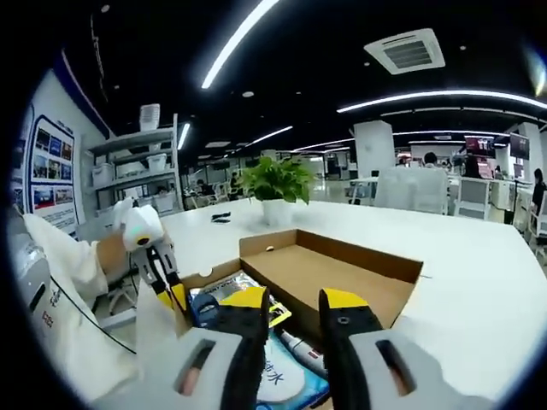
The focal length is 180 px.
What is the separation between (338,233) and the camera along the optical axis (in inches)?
26.73

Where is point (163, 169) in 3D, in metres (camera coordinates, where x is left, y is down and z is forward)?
(1.703, -0.530, 1.968)

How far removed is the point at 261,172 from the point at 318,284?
2.090 feet

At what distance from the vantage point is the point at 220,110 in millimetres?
3338

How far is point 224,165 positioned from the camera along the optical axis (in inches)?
211.59

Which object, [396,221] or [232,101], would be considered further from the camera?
[232,101]

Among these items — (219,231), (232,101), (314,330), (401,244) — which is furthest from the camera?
(232,101)

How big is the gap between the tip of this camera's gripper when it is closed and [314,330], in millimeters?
125

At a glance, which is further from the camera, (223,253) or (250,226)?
(250,226)

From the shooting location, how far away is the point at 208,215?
1250 millimetres

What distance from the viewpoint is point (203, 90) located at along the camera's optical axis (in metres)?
2.37

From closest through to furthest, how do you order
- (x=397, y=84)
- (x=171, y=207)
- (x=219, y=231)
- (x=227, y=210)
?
(x=219, y=231) < (x=227, y=210) < (x=171, y=207) < (x=397, y=84)

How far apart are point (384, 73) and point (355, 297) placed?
11.126ft

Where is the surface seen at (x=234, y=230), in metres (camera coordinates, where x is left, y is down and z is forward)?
(0.266, 0.106, 0.848)

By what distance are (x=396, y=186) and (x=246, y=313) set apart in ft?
3.80

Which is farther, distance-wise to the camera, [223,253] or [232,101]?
[232,101]

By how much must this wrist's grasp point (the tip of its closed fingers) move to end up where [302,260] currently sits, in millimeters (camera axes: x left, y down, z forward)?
(-16, 47, 219)

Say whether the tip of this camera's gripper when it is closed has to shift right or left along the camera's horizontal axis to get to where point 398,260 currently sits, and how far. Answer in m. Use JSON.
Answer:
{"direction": "right", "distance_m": 0.171}

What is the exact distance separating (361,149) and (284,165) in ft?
17.81

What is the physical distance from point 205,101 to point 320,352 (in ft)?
12.57

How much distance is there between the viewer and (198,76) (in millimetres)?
1942

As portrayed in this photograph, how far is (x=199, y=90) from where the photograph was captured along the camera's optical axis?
2.35 m

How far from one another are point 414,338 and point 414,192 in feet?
3.12

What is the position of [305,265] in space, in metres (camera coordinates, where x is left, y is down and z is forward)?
(-0.031, 0.106, 0.324)

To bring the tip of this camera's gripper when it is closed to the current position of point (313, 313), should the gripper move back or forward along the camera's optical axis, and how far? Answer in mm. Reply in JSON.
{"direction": "forward", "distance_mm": 64}

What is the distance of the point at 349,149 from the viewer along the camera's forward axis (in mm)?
5418

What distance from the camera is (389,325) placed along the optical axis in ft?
0.47
